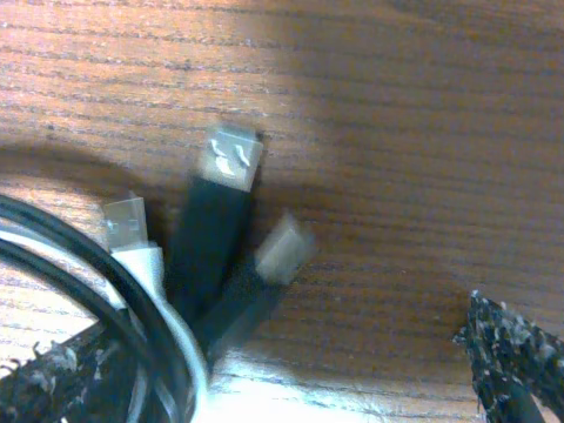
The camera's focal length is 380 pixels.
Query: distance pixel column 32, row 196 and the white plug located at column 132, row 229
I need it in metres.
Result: 0.028 meters
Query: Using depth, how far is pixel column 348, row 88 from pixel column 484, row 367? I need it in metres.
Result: 0.074 meters
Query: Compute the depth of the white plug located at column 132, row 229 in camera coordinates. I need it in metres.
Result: 0.096 meters
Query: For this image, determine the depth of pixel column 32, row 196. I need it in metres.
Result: 0.098 meters
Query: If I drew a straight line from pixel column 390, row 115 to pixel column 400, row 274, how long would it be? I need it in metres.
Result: 0.039 meters
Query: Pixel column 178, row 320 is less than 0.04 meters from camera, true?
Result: No
